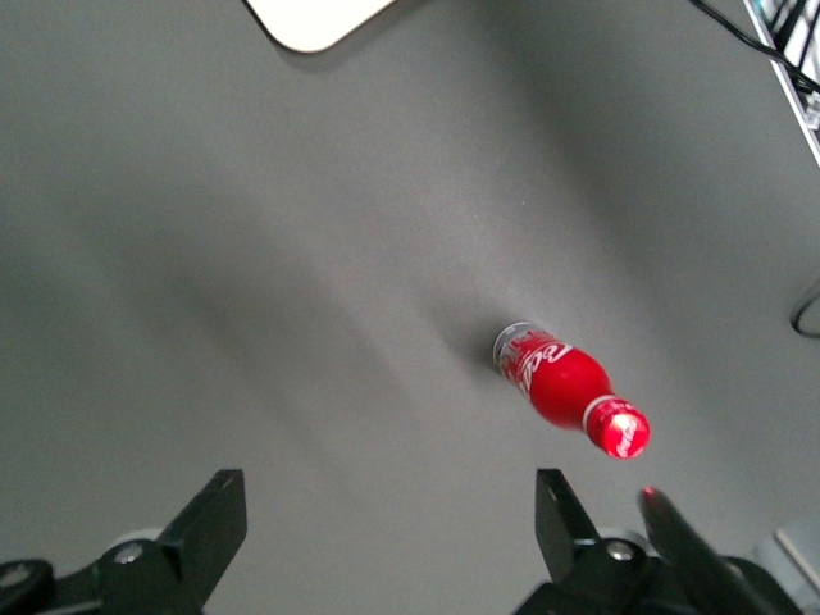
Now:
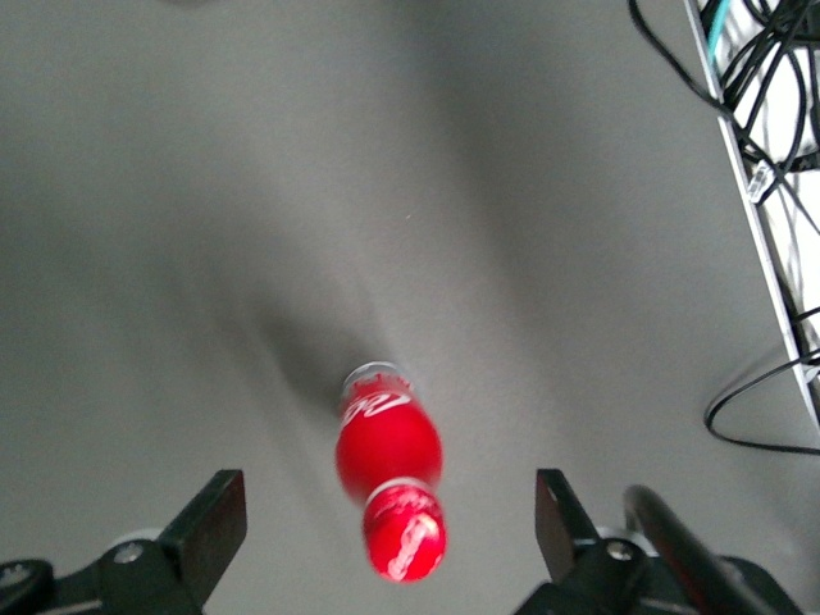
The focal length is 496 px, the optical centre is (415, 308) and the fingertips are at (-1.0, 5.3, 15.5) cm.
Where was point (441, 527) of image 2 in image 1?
[644, 420]
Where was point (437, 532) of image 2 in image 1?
[643, 424]
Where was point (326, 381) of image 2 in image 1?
[479, 345]
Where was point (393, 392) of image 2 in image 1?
[556, 343]
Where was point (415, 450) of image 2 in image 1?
[594, 378]
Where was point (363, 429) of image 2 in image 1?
[552, 372]
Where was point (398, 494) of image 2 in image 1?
[608, 405]
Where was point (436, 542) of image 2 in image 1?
[643, 429]
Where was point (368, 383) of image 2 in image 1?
[525, 340]
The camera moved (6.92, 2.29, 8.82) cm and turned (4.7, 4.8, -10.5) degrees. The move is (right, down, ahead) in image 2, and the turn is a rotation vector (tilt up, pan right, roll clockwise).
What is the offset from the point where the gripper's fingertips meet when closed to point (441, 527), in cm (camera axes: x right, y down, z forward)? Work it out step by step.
Match in image 1: (644, 420)
Lens distortion: small
Corrected for the turn = (644, 420) rotated by (-4.7, -4.8, 10.5) degrees = (573, 495)
Parallax in x = 573 - 441 = 132 px
Pixels from centre = 573 - 415 = 158 px
Depth = (focal length × move right - pixels from centre × move ahead) / parallax = (496 × 6.92 - 158 × 8.82) / 132 = (3432.32 - 1393.56) / 132 = 2038.76 / 132 = 15.4 cm
Right of the camera = (x - centre x) × depth / focal length = (441 - 415) × 15.4 / 496 = 0.8 cm
Down from the camera = (y - centre y) × depth / focal length = (527 - 308) × 15.4 / 496 = 6.8 cm
From the fingertips = (right, down, depth) - fingertips = (0.8, 6.8, 15.4) - (-1.0, 5.3, 15.5) = (1.8, 1.5, -0.1) cm
Between the fingers? maybe
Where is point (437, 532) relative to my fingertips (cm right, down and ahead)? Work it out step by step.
Match in image 1: (643, 424)
Lens distortion: small
Corrected for the turn = (643, 424) rotated by (-4.7, -4.8, 10.5) degrees = (572, 499)
Parallax in x = 572 - 437 = 135 px
Pixels from centre = 572 - 415 = 157 px
Depth = (focal length × move right - pixels from centre × move ahead) / parallax = (496 × 6.92 - 157 × 8.82) / 135 = (3432.32 - 1384.74) / 135 = 2047.58 / 135 = 15.2 cm
Right of the camera = (x - centre x) × depth / focal length = (437 - 415) × 15.2 / 496 = 0.7 cm
Down from the camera = (y - centre y) × depth / focal length = (532 - 308) × 15.2 / 496 = 6.9 cm
From the fingertips = (right, down, depth) - fingertips = (0.7, 6.9, 15.2) - (-1.0, 5.3, 15.5) = (1.7, 1.6, -0.3) cm
Between the fingers? maybe
